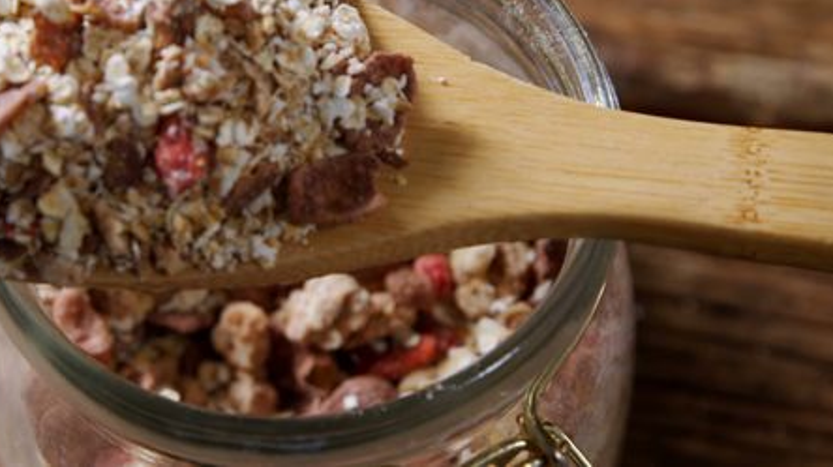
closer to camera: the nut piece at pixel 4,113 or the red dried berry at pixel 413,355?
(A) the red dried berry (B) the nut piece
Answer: (B) the nut piece
